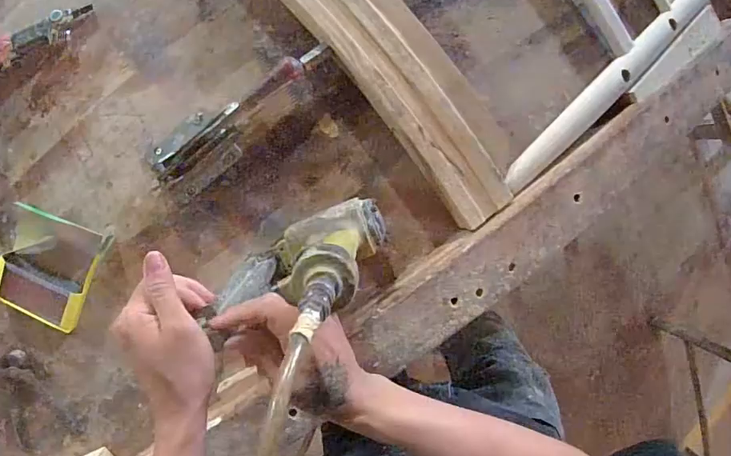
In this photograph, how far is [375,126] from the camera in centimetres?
57.3

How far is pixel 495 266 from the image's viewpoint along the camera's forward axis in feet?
1.746

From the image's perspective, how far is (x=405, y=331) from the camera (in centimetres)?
51.5

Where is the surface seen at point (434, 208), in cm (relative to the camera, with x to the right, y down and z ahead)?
(8.5, -2.5, 60.0)

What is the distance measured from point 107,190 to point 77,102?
11.9cm

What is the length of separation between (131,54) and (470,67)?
16.15 inches

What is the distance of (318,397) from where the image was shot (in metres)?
0.361

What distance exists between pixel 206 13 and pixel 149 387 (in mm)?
432

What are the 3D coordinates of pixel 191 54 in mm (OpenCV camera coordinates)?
(-192, -212, 527)

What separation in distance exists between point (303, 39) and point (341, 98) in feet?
0.280

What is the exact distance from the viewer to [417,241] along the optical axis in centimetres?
59.5

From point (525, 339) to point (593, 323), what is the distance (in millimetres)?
292

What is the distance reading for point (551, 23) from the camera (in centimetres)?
61.5

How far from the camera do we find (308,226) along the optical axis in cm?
51.6

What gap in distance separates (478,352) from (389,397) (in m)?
0.358

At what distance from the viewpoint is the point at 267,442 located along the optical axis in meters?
0.255

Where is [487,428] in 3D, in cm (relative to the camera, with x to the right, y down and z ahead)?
(10.7, 15.8, 37.2)

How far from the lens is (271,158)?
55.2 cm
